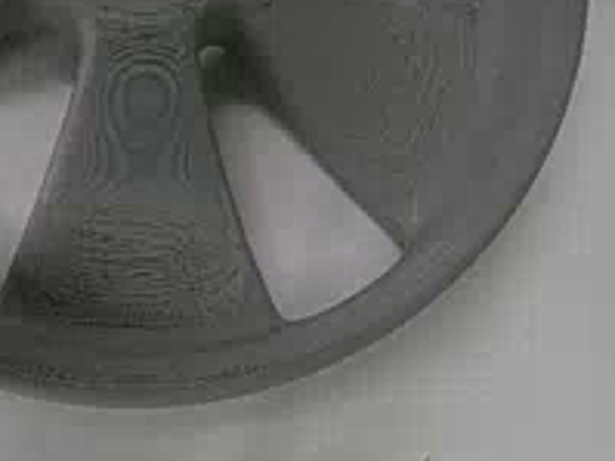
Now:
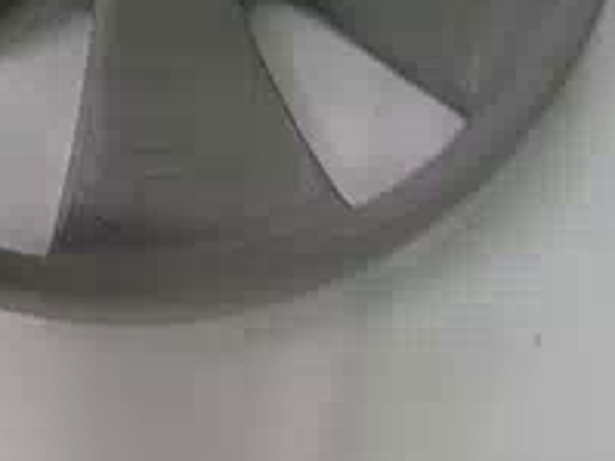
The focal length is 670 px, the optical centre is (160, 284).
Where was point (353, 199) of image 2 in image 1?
[287, 314]
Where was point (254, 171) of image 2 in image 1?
[199, 271]
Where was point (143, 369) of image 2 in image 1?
[64, 437]
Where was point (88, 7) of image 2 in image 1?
[68, 76]
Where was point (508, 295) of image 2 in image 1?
[411, 418]
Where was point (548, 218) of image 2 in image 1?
[459, 352]
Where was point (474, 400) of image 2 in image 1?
out of view
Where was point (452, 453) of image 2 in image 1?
out of view
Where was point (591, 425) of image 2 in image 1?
out of view
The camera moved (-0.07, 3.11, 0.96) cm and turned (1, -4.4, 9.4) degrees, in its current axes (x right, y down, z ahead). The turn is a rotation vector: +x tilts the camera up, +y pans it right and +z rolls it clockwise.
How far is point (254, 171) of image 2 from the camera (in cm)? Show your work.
Same point in image 1: (199, 271)
Lens distortion: small
Without the rotation = (199, 271) rotated by (-1, 4.4, -9.4) degrees = (249, 272)
Shift in y = 272 - 171 = 101 px
Pixels from centre = 272 - 284 = -12 px
Depth = (focal length * move down - pixels from centre * move ahead) / shift = (670 * 3.11 - (-12) * 0.96) / 101 = (2083.7 - (-11.52)) / 101 = 2095.22 / 101 = 20.7 cm
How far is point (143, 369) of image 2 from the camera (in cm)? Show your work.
Same point in image 1: (64, 437)
Lens distortion: small
Without the rotation = (64, 437) rotated by (-1, 4.4, -9.4) degrees = (143, 458)
Shift in y = 458 - 369 = 89 px
Pixels from centre = 458 - 284 = 174 px
Depth = (focal length * move down - pixels from centre * move ahead) / shift = (670 * 3.11 - 174 * 0.96) / 89 = (2083.7 - 167.04) / 89 = 1916.66 / 89 = 21.5 cm
